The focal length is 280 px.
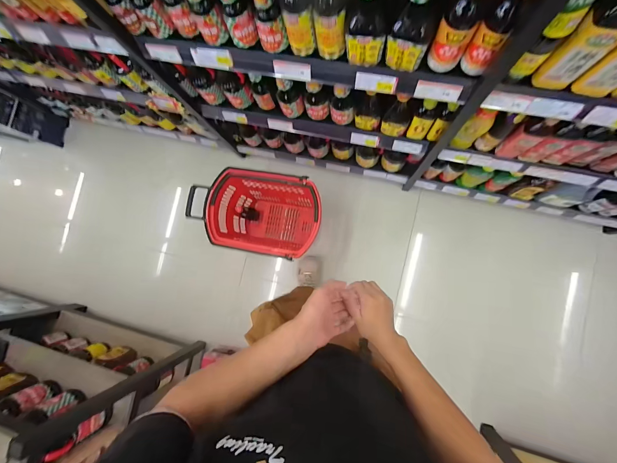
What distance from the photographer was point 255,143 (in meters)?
1.339

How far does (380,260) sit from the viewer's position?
138.6cm

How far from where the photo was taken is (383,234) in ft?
4.523

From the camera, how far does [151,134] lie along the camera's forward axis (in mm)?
1538

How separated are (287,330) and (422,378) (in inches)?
9.43

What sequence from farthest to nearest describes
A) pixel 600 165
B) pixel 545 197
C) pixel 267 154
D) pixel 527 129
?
pixel 267 154 → pixel 545 197 → pixel 600 165 → pixel 527 129

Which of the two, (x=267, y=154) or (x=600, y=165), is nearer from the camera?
(x=600, y=165)

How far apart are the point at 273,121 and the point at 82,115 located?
111.9cm

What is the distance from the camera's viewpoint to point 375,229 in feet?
4.526

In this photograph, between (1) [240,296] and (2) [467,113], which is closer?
(2) [467,113]

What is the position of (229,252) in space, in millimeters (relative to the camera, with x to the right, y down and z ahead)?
(-693, 181, 2432)

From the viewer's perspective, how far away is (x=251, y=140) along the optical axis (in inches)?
52.29

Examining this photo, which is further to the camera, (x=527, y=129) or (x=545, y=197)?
(x=545, y=197)

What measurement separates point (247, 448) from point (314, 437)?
0.093 m

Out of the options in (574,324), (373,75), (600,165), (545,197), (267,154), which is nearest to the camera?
(373,75)

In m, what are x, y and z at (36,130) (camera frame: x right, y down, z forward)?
(-1.449, -0.535, 1.487)

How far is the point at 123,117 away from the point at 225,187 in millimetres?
737

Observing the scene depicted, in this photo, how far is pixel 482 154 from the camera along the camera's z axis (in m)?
0.894

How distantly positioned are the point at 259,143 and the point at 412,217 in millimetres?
820

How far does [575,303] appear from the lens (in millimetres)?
2039

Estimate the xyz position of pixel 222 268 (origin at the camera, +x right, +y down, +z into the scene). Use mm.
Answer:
(-751, 321, 2432)

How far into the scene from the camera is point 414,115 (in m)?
0.823

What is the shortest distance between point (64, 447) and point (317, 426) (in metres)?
0.925
